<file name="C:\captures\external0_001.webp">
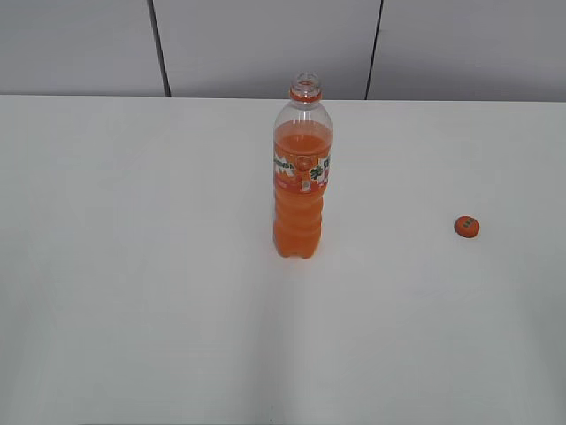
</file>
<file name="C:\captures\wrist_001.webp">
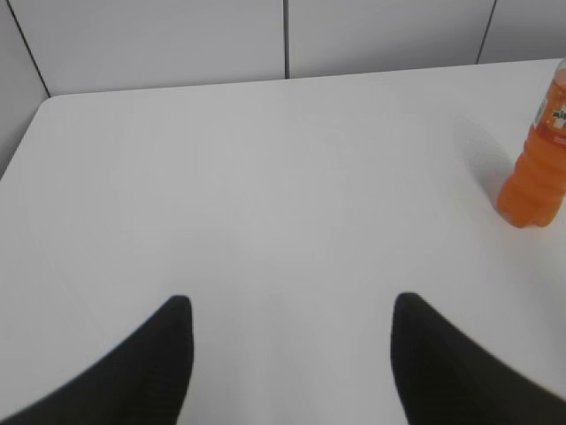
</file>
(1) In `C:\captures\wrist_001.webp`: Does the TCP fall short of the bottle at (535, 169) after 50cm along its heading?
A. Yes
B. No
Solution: B
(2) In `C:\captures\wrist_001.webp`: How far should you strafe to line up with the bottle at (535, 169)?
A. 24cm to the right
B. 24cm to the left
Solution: A
